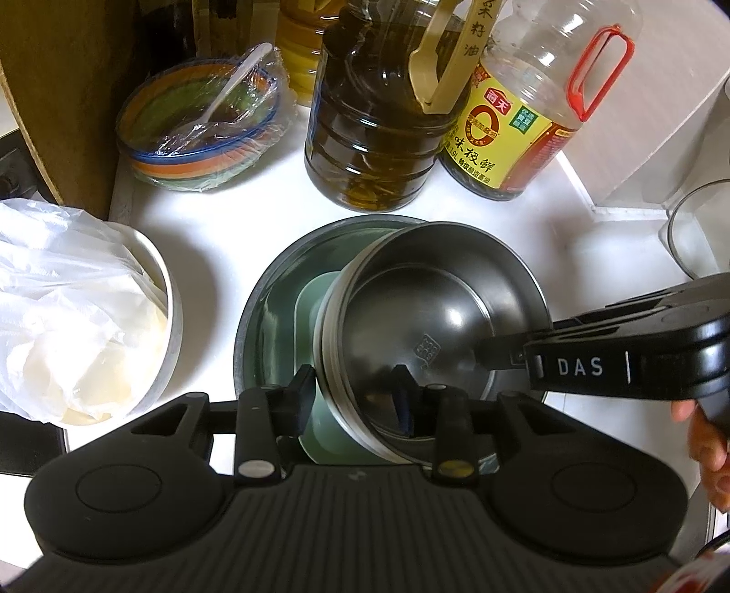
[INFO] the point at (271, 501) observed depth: 5 cm.
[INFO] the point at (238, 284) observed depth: 24 cm.
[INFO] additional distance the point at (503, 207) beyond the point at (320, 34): 8 cm.
